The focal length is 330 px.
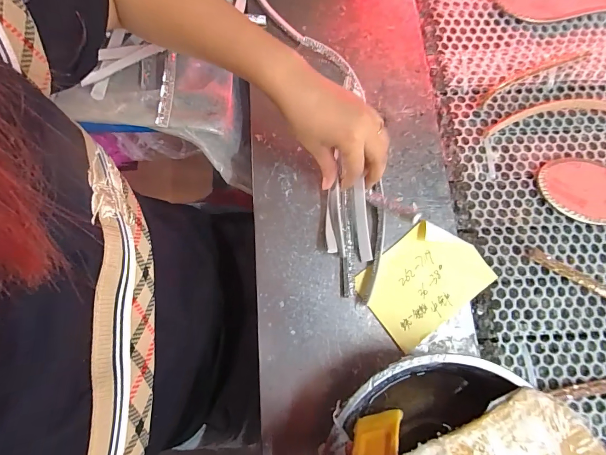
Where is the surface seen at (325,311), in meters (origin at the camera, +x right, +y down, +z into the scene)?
(0.025, 0.091, 0.361)

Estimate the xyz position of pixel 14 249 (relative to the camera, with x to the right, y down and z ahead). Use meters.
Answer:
(-0.075, 0.006, 0.086)

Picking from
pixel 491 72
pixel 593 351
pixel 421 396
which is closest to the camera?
pixel 421 396

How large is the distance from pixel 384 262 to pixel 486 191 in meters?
0.17

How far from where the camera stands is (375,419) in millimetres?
274

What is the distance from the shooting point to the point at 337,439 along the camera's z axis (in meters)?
0.28

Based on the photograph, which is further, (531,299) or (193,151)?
(193,151)

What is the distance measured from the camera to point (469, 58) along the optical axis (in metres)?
0.47

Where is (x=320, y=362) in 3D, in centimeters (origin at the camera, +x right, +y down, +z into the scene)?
(1.8, 14.1, 34.9)

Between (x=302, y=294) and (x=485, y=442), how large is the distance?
0.20 m

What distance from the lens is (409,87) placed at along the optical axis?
432mm

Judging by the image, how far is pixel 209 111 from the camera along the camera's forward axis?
0.41 meters

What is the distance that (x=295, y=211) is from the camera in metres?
0.39

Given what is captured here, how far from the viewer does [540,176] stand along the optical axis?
42.2cm

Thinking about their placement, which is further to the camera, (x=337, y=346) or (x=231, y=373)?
(x=231, y=373)

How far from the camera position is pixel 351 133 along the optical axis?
0.30 metres

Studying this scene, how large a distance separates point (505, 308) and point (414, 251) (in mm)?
125

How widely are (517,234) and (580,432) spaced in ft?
0.69

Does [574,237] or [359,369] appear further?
[574,237]

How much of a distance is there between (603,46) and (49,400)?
0.72m

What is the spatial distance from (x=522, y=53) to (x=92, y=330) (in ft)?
1.97

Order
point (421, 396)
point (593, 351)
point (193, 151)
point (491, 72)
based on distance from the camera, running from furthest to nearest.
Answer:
point (193, 151), point (491, 72), point (593, 351), point (421, 396)

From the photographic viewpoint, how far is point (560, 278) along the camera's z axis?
390mm
